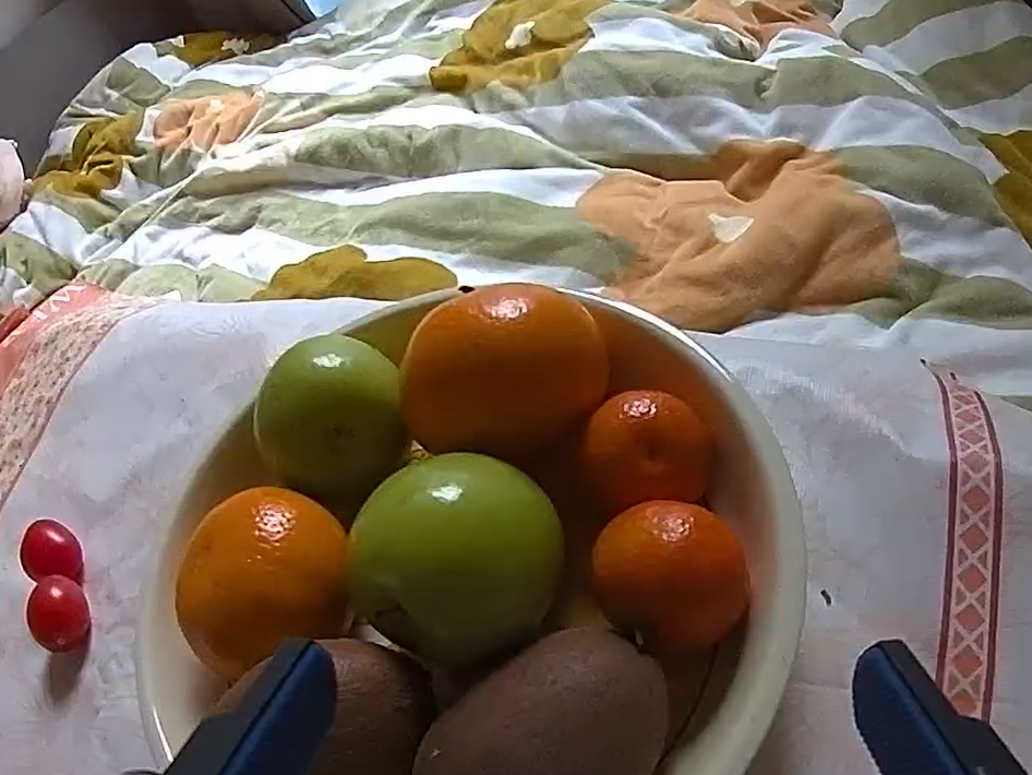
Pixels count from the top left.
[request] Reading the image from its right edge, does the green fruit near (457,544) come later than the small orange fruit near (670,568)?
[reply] yes
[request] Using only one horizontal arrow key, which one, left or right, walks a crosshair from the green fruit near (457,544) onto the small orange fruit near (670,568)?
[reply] right
